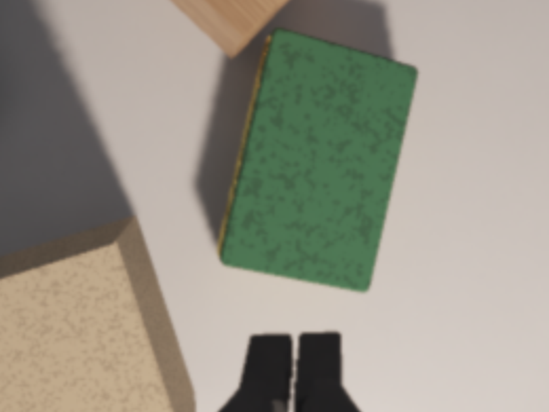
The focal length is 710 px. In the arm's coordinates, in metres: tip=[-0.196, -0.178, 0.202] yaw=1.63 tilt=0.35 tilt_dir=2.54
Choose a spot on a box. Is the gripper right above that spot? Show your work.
Box: pixel (32, 366)
Going straight down, the gripper lands at: (240, 263)
Error right in the image ≈ -0.059 m
Error up in the image ≈ -0.009 m
Image right, in the arm's axes = (cos(yaw), sin(yaw)) = (cos(1.63), sin(1.63)) = (-0.059, 0.998)
Image up, in the arm's axes = (-sin(yaw), cos(yaw)) = (-0.998, -0.059)
Move = error right * image right + error up * image up = -0.059 * (-0.059, 0.998) + (-0.009) * (-0.998, -0.059) = (0.012, -0.058) m
Goal = tip + move = (-0.196, -0.178) + (0.012, -0.058) = (-0.184, -0.236) m
Distance to move = sqrt(0.012^2 + (-0.058)^2) = 0.059 m
Lined up (within 0.02 m)? 0.059 >= 0.02, so no
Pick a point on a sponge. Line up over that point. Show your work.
Sponge: pixel (317, 161)
Going straight down, the gripper lands at: (240, 263)
Error right in the image ≈ 0.026 m
Error up in the image ≈ 0.039 m
Image right, in the arm's axes = (cos(yaw), sin(yaw)) = (cos(1.63), sin(1.63)) = (-0.059, 0.998)
Image up, in the arm's axes = (-sin(yaw), cos(yaw)) = (-0.998, -0.059)
Move = error right * image right + error up * image up = 0.026 * (-0.059, 0.998) + 0.039 * (-0.998, -0.059) = (-0.040, 0.024) m
Goal = tip + move = (-0.196, -0.178) + (-0.040, 0.024) = (-0.236, -0.154) m
Distance to move = sqrt((-0.040)^2 + 0.024^2) = 0.047 m
Already lined up (within 0.02 m)? 0.047 >= 0.02, so no
